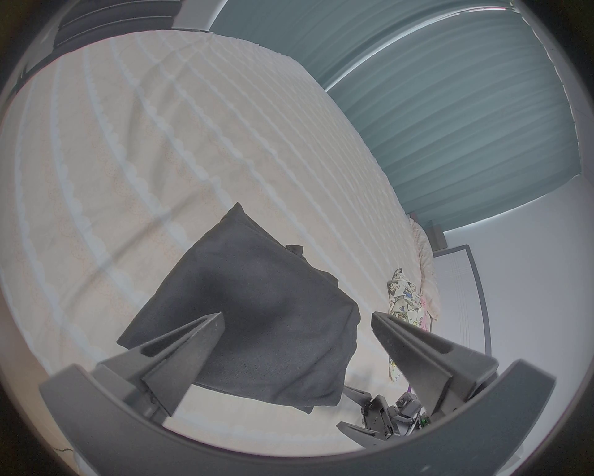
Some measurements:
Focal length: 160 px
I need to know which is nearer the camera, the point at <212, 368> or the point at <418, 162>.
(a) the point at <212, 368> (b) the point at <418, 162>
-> a
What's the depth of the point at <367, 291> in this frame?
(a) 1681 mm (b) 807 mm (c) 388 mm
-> c
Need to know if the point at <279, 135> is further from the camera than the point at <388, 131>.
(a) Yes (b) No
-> b
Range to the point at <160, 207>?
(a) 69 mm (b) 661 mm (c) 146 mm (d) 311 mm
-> c
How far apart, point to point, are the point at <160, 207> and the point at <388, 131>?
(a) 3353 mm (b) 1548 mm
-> b
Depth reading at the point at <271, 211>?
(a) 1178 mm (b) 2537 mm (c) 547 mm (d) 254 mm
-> d
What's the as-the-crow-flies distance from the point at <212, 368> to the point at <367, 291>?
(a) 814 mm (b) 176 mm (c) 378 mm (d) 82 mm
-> c
